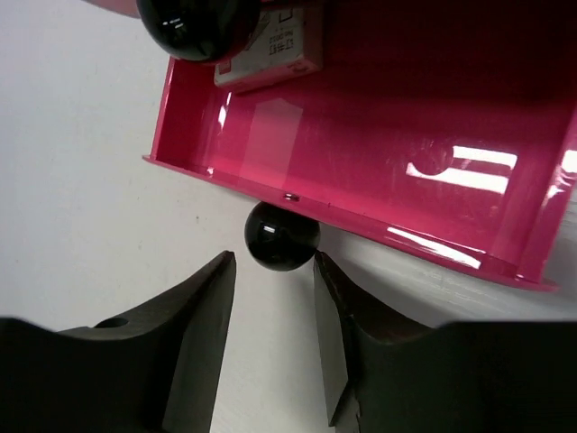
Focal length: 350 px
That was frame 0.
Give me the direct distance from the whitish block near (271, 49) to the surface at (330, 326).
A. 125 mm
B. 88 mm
A
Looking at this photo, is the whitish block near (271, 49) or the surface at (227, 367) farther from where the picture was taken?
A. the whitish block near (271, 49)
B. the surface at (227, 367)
B
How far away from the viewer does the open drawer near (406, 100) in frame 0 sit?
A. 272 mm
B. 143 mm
B
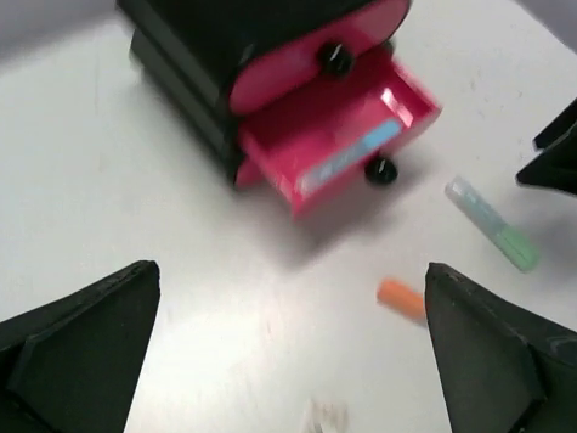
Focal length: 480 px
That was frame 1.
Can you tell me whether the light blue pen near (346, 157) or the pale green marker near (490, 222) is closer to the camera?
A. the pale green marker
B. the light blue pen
B
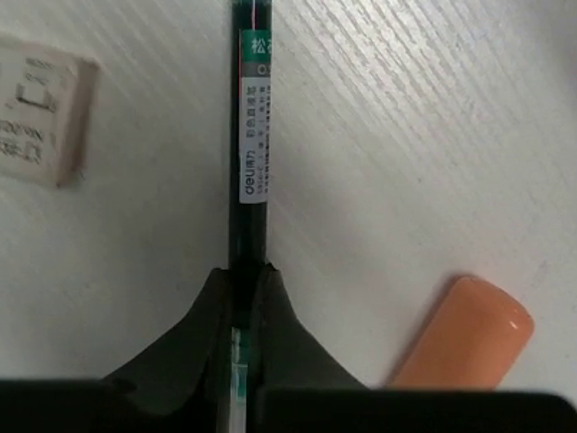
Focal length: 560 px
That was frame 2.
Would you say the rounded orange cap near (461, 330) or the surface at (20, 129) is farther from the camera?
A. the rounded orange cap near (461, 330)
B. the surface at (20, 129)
A
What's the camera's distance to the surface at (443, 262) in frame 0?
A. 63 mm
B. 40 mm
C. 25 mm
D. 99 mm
D
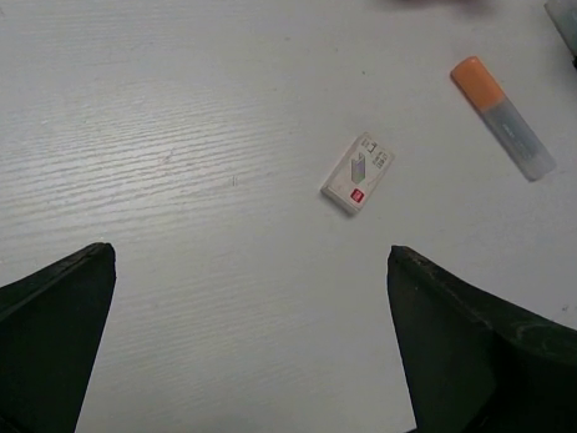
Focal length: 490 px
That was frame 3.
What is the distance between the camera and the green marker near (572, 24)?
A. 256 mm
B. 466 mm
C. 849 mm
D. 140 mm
B
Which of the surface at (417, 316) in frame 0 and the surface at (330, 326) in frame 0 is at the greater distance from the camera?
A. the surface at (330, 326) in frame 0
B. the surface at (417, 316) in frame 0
B
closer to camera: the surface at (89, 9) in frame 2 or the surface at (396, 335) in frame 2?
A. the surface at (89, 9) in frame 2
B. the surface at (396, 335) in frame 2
A
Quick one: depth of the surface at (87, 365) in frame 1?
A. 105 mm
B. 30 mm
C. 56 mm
A
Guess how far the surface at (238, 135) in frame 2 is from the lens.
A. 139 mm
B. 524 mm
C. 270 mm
A
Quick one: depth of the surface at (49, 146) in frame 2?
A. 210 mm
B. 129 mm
B
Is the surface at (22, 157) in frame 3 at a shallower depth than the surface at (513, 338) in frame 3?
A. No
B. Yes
A
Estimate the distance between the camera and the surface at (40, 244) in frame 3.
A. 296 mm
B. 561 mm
A
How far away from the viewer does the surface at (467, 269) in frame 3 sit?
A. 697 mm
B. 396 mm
B
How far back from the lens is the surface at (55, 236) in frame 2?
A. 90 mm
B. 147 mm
B
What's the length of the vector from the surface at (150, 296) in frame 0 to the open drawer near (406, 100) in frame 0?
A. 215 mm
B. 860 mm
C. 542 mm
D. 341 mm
A
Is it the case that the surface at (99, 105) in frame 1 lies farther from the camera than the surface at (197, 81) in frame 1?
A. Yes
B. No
A
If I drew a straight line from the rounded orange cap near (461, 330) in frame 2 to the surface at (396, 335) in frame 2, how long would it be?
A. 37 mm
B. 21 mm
B
